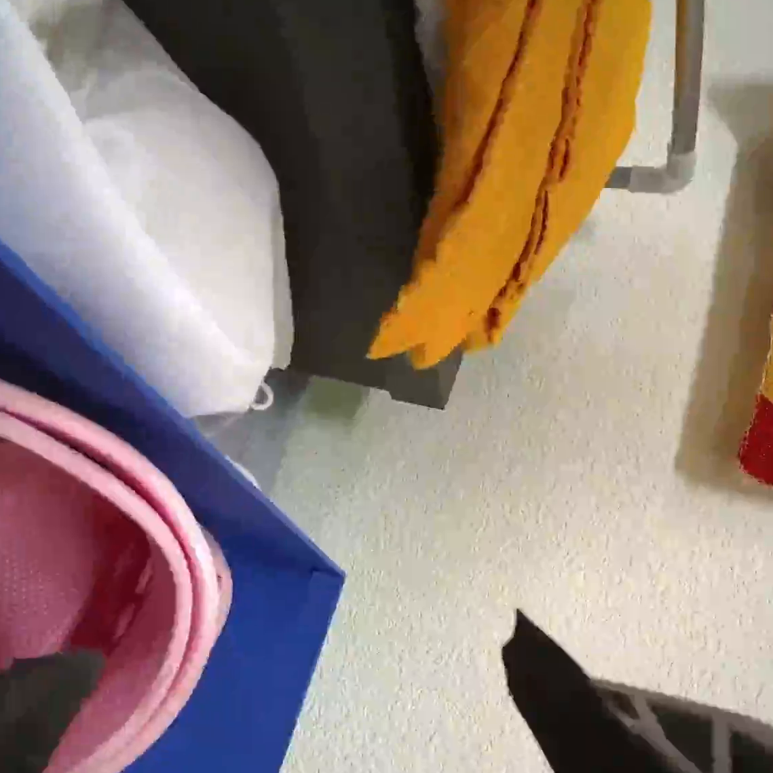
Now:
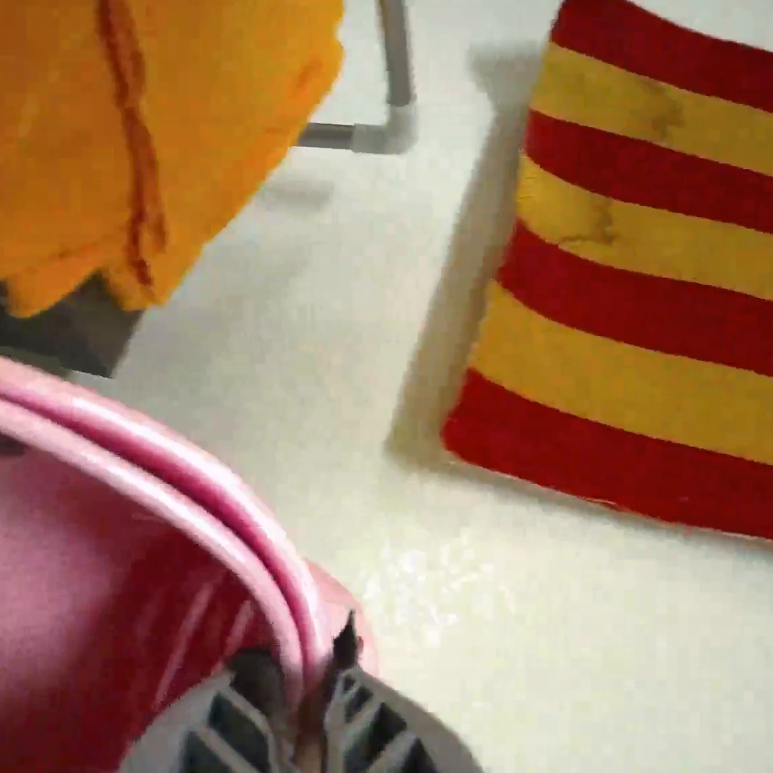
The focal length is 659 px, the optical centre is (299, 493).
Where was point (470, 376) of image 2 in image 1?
[761, 403]
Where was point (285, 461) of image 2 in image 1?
[581, 478]
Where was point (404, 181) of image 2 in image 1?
[664, 214]
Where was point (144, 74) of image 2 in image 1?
[564, 169]
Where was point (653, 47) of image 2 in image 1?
out of view
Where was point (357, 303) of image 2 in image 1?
[634, 330]
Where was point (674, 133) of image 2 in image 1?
out of view
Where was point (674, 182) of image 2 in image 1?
out of view
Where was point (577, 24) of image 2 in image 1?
out of view
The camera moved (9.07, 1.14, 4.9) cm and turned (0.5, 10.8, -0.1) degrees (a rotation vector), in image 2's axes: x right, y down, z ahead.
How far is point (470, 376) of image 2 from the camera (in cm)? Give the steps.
In image 1: (761, 403)
Lens distortion: too large to triangulate
Estimated depth ≈ 29.9 cm
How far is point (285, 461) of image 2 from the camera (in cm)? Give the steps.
In image 1: (581, 478)
Lens distortion: small
With the camera's turn undone = (581, 478) rotated by (-0.5, -10.8, 0.1) degrees = (443, 485)
Parallax in x = 443 − 285 = 158 px
Pixels from centre = 443 − 299 = 144 px
Depth = (focal length × move right − pixels from centre × move ahead) ÷ parallax = (659 × 9.07 − 144 × 4.9) ÷ 158 = (5977.13 − 705.6) ÷ 158 = 5271.53 ÷ 158 = 33.4 cm
